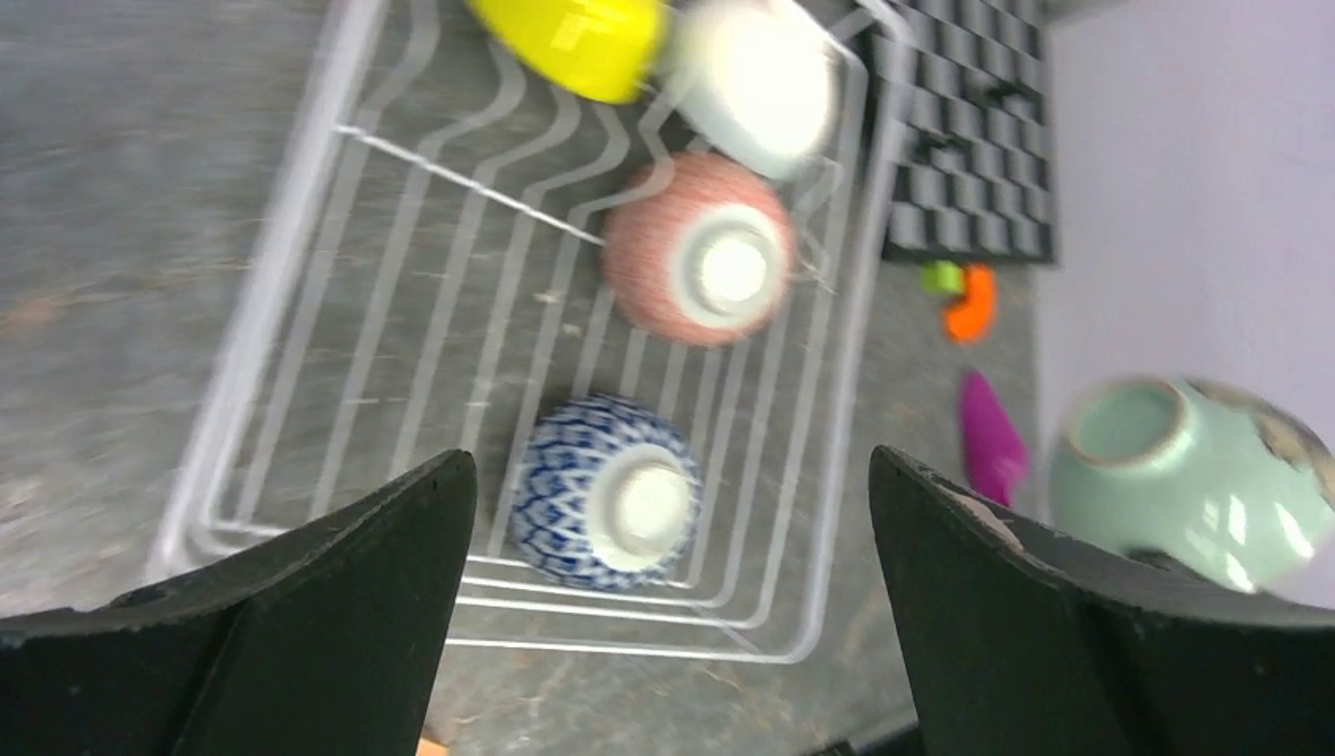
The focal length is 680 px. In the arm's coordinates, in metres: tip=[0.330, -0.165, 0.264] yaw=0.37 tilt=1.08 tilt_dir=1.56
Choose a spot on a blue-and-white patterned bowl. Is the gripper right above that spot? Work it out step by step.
Blue-and-white patterned bowl: at (605, 512)
Going straight down, the gripper lands at: (398, 446)
Gap right in the picture ~ 0.085 m
Gap up in the picture ~ -0.034 m
Picture right, in the arm's axes = (cos(yaw), sin(yaw)) = (cos(0.37), sin(0.37)) = (0.932, 0.362)
Picture up, in the arm's axes = (-sin(yaw), cos(yaw)) = (-0.362, 0.932)
Move = gap right * picture right + gap up * picture up = 0.085 * (0.932, 0.362) + (-0.034) * (-0.362, 0.932) = (0.092, -0.001) m
Goal = tip + move = (0.330, -0.165) + (0.092, -0.001) = (0.422, -0.166) m
Distance to move = sqrt(0.092**2 + (-0.001)**2) = 0.092 m
Lined up (within 0.02 m)? 0.092 >= 0.02, so no
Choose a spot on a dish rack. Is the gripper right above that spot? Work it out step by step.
Dish rack: at (424, 322)
Going straight down, the gripper lands at: (398, 446)
Gap right in the picture ~ 0.011 m
Gap up in the picture ~ 0.067 m
Picture right, in the arm's axes = (cos(yaw), sin(yaw)) = (cos(0.37), sin(0.37)) = (0.932, 0.362)
Picture up, in the arm's axes = (-sin(yaw), cos(yaw)) = (-0.362, 0.932)
Move = gap right * picture right + gap up * picture up = 0.011 * (0.932, 0.362) + 0.067 * (-0.362, 0.932) = (-0.014, 0.066) m
Goal = tip + move = (0.330, -0.165) + (-0.014, 0.066) = (0.316, -0.099) m
Distance to move = sqrt((-0.014)**2 + 0.066**2) = 0.067 m
Lined up (within 0.02 m)? 0.067 >= 0.02, so no
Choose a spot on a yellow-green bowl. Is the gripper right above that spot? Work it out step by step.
Yellow-green bowl: at (586, 40)
Going straight down, the gripper lands at: (398, 446)
Gap right in the picture ~ 0.060 m
Gap up in the picture ~ 0.196 m
Picture right, in the arm's axes = (cos(yaw), sin(yaw)) = (cos(0.37), sin(0.37)) = (0.932, 0.362)
Picture up, in the arm's axes = (-sin(yaw), cos(yaw)) = (-0.362, 0.932)
Move = gap right * picture right + gap up * picture up = 0.060 * (0.932, 0.362) + 0.196 * (-0.362, 0.932) = (-0.015, 0.204) m
Goal = tip + move = (0.330, -0.165) + (-0.015, 0.204) = (0.315, 0.039) m
Distance to move = sqrt((-0.015)**2 + 0.204**2) = 0.205 m
Lined up (within 0.02 m)? 0.205 >= 0.02, so no
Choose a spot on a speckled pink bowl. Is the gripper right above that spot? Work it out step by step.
Speckled pink bowl: at (698, 252)
Going straight down, the gripper lands at: (398, 446)
Gap right in the picture ~ 0.126 m
Gap up in the picture ~ 0.100 m
Picture right, in the arm's axes = (cos(yaw), sin(yaw)) = (cos(0.37), sin(0.37)) = (0.932, 0.362)
Picture up, in the arm's axes = (-sin(yaw), cos(yaw)) = (-0.362, 0.932)
Move = gap right * picture right + gap up * picture up = 0.126 * (0.932, 0.362) + 0.100 * (-0.362, 0.932) = (0.081, 0.139) m
Goal = tip + move = (0.330, -0.165) + (0.081, 0.139) = (0.411, -0.026) m
Distance to move = sqrt(0.081**2 + 0.139**2) = 0.161 m
Lined up (within 0.02 m)? 0.161 >= 0.02, so no
